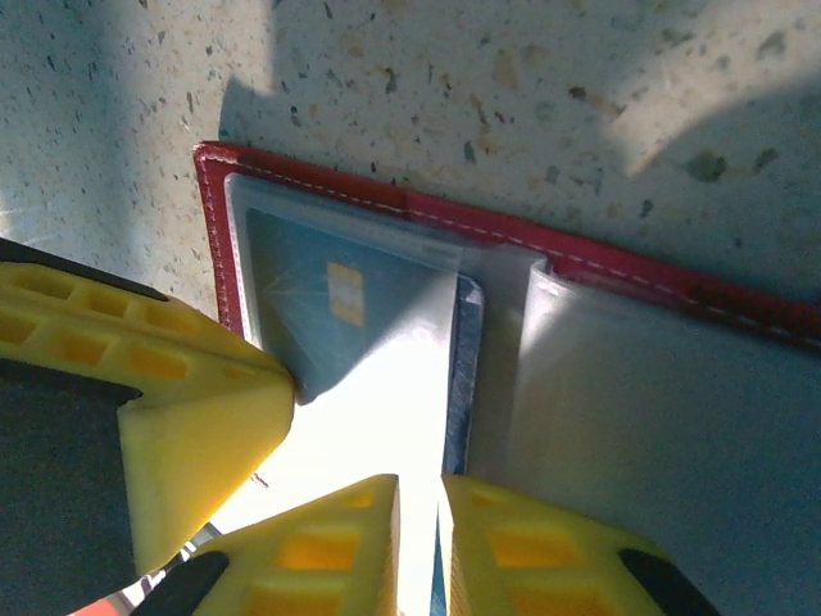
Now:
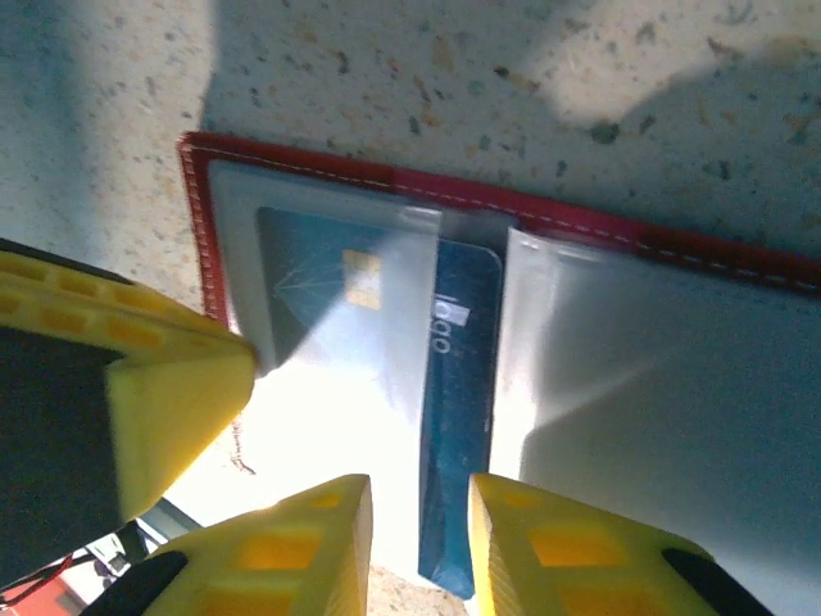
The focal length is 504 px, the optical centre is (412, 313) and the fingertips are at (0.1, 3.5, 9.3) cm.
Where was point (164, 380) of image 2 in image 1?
[188, 421]
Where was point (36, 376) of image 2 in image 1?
[43, 420]
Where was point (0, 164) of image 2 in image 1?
[52, 176]
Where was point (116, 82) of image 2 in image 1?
[158, 98]
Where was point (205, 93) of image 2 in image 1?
[244, 110]
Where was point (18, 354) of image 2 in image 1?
[24, 397]
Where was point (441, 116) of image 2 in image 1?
[502, 142]
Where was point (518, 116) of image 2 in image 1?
[596, 144]
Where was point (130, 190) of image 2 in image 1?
[169, 208]
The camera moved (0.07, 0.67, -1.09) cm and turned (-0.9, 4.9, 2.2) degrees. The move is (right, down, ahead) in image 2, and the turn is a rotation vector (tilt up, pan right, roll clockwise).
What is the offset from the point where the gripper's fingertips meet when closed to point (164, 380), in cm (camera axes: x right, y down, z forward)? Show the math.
Same point in image 1: (188, 421)
Lens distortion: small
Corrected for the turn = (188, 421) rotated by (0.9, -4.9, -2.2) degrees = (140, 427)
Disparity in y = 427 - 380 = 47 px
Pixels from centre = 427 - 313 = 114 px
Depth = (focal length × move down - pixels from centre × move ahead) / disparity = (504 × 0.67 - 114 × (-1.09)) / 47 = (337.68 - (-124.26)) / 47 = 461.94 / 47 = 9.8 cm
Right of the camera = (x - centre x) × depth / focal length = (164 - 412) × 9.8 / 504 = -4.8 cm
Down from the camera = (y - centre y) × depth / focal length = (380 - 313) × 9.8 / 504 = 1.3 cm
From the fingertips = (right, down, depth) - fingertips = (-4.8, 1.3, 9.8) - (0.1, 3.5, 9.3) = (-4.9, -2.2, 0.5) cm
Is that point where the fingertips would close? maybe
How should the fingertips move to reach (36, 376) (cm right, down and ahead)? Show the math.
Same point in image 1: (43, 420)
Lens distortion: small
Corrected for the turn = (43, 420) rotated by (0.9, -4.9, -2.2) degrees = (-22, 435)
Disparity in y = 435 - 376 = 59 px
Pixels from centre = 435 - 313 = 122 px
Depth = (focal length × move down - pixels from centre × move ahead) / disparity = (504 × 0.67 - 122 × (-1.09)) / 59 = (337.68 - (-132.98)) / 59 = 470.66 / 59 = 8.0 cm
Right of the camera = (x - centre x) × depth / focal length = (36 - 412) × 8.0 / 504 = -6.0 cm
Down from the camera = (y - centre y) × depth / focal length = (376 - 313) × 8.0 / 504 = 1.0 cm
From the fingertips = (right, down, depth) - fingertips = (-6.0, 1.0, 8.0) - (0.1, 3.5, 9.3) = (-6.1, -2.5, -1.3) cm
Is that point where the fingertips would close? no
